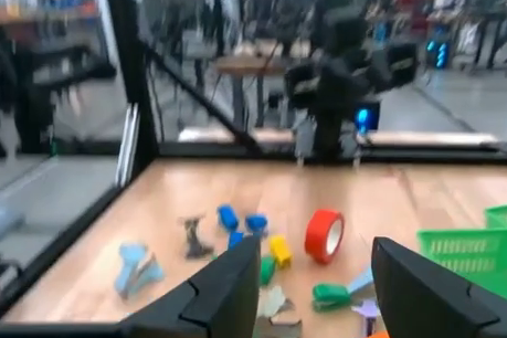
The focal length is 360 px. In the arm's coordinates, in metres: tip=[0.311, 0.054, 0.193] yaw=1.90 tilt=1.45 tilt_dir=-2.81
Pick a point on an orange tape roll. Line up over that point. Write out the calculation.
Orange tape roll: at (326, 225)
Going straight down, the gripper lands: below the picture
Offset right in the picture ≈ 0.032 m
Offset up in the picture ≈ 0.260 m
Picture right, in the arm's axes = (cos(yaw), sin(yaw)) = (cos(1.90), sin(1.90)) = (-0.323, 0.946)
Picture up, in the arm's axes = (-sin(yaw), cos(yaw)) = (-0.946, -0.323)
Move = offset right · picture right + offset up · picture up = 0.032 · (-0.323, 0.946) + 0.260 · (-0.946, -0.323) = (-0.256, -0.054) m
New position = tip + move = (0.311, 0.054) + (-0.256, -0.054) = (0.055, 0.000) m
Distance to move = √((-0.256)² + (-0.054)²) = 0.262 m
Lined up to begin with (within 0.02 m)? 0.262 ≥ 0.02, so no
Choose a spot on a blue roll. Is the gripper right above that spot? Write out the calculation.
Blue roll: at (225, 211)
Going straight down, the gripper lands: below the picture
Offset right in the picture ≈ -0.100 m
Offset up in the picture ≈ 0.346 m
Picture right, in the arm's axes = (cos(yaw), sin(yaw)) = (cos(1.90), sin(1.90)) = (-0.323, 0.946)
Picture up, in the arm's axes = (-sin(yaw), cos(yaw)) = (-0.946, -0.323)
Move = offset right · picture right + offset up · picture up = -0.100 · (-0.323, 0.946) + 0.346 · (-0.946, -0.323) = (-0.295, -0.206) m
New position = tip + move = (0.311, 0.054) + (-0.295, -0.206) = (0.016, -0.152) m
Distance to move = √((-0.295)² + (-0.206)²) = 0.360 m
Lined up (within 0.02 m)? 0.360 ≥ 0.02, so no
